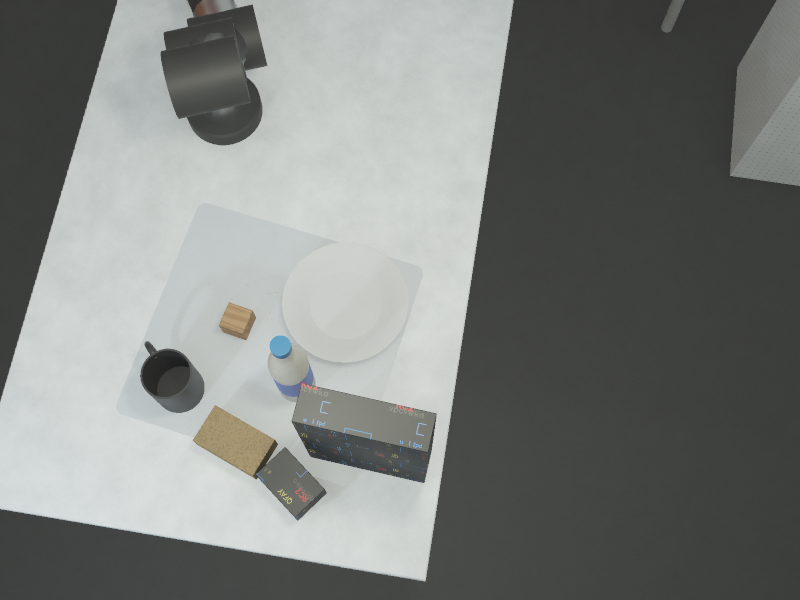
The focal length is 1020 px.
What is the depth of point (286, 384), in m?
1.519
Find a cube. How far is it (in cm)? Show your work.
Position in the image: (237, 321)
Endpoints: (223, 316), (251, 326)
Size in pixels = sqrt((251 - 223)^2 + (326 - 316)^2) = 30 px
Actual size ≈ 4.9 cm
Distance from the camera = focal length * actual size / size in pixels = 1020 * 4.9 / 30 = 166.6 cm
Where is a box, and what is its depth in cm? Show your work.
Position in the image: (291, 483)
Endpoints: (270, 461), (312, 506)
Size in pixels = sqrt((312 - 270)^2 + (506 - 461)^2) = 62 px
Actual size ≈ 9.5 cm
Distance from the camera = focal length * actual size / size in pixels = 1020 * 9.5 / 62 = 156.3 cm
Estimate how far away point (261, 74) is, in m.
1.823
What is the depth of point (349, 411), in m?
1.342
